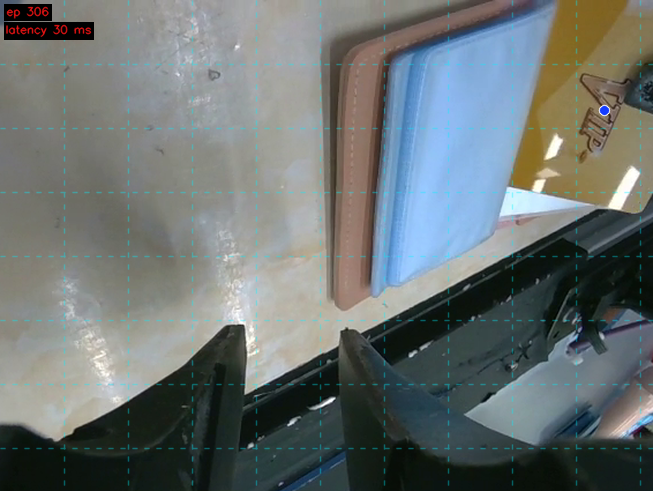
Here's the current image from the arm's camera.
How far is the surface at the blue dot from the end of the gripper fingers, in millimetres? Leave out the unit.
138
